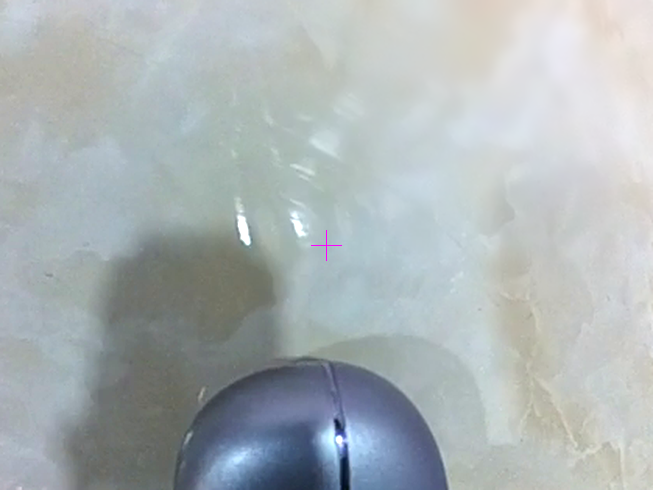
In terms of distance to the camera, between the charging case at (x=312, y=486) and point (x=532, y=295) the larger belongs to point (x=532, y=295).
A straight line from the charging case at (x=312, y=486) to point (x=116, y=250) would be 6.5 cm long.
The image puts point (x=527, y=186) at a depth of 12.4 cm.
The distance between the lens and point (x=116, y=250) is 10.7 cm.
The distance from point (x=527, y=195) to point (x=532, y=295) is 2.4 cm.
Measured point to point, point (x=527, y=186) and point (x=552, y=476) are 7.5 cm apart.
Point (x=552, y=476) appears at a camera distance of 12.0 cm.
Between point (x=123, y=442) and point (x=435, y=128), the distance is 10.0 cm.
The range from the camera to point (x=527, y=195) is 12.4 cm.
